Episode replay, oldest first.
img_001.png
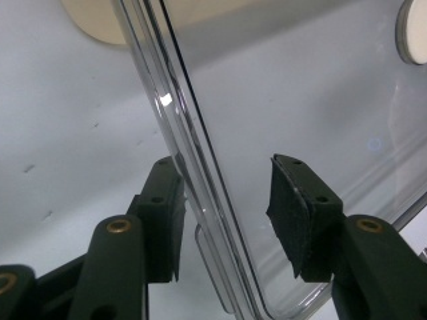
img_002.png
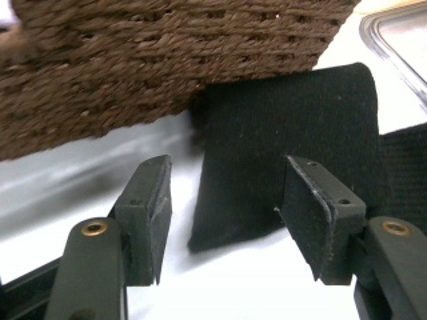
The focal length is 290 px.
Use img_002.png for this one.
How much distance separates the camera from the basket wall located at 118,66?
0.108 metres.
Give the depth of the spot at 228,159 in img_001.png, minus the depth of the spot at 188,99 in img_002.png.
0.025 metres.
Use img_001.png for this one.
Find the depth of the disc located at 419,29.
0.264 metres.
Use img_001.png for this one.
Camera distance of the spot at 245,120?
0.177 metres.
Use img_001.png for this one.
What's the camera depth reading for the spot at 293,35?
0.208 metres.
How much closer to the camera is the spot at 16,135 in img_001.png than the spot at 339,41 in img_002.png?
0.089 metres.
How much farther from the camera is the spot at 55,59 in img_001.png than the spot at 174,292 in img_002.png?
0.026 metres.
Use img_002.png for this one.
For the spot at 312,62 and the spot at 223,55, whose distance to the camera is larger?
The spot at 312,62.
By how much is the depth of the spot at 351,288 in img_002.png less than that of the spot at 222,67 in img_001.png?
0.054 metres.
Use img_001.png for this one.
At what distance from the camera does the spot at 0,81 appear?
0.127 metres.
